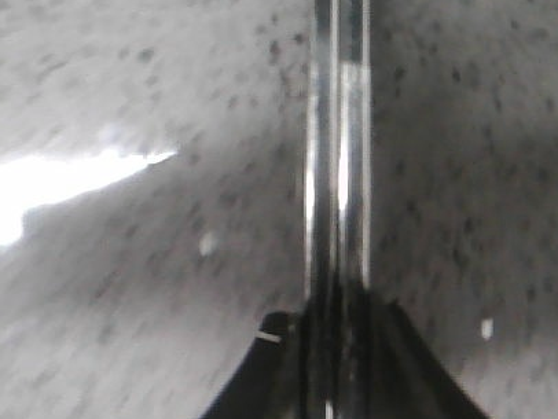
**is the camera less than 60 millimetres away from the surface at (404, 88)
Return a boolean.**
False

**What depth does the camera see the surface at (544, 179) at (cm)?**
12.8 centimetres.

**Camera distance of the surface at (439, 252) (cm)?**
13.2 centimetres.

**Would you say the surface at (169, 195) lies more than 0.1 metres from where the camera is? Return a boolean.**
True

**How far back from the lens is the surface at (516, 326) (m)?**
0.138 metres.

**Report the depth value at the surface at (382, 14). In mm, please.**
116 millimetres.

